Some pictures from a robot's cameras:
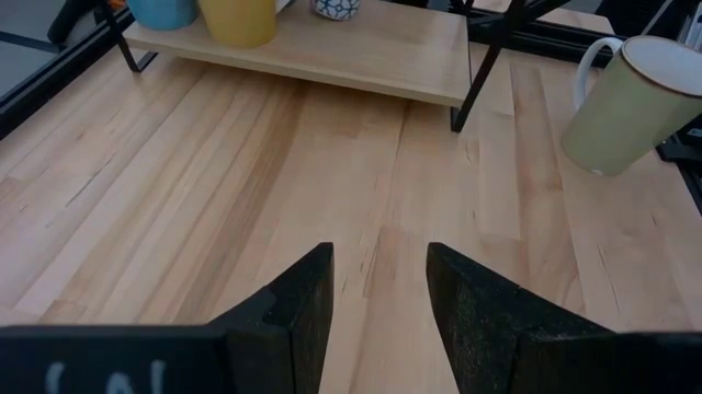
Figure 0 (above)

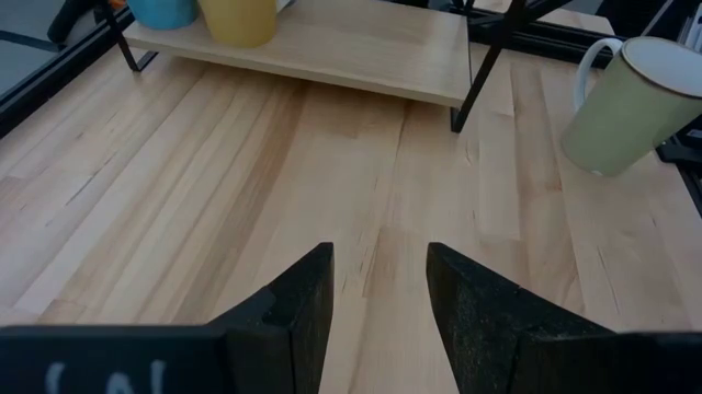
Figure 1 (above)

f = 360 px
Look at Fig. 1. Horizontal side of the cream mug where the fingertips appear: left
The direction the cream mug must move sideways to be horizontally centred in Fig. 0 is left.
